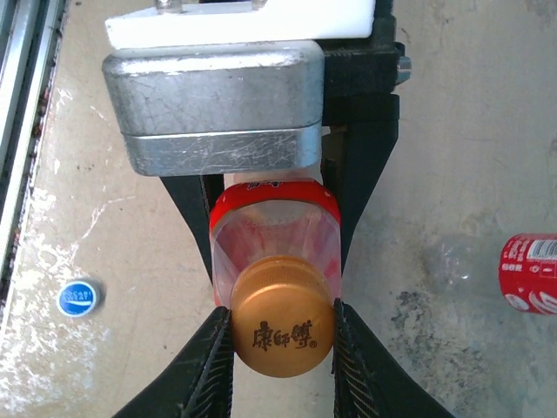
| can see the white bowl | false |
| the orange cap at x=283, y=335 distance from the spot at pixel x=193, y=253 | 24.9 cm |
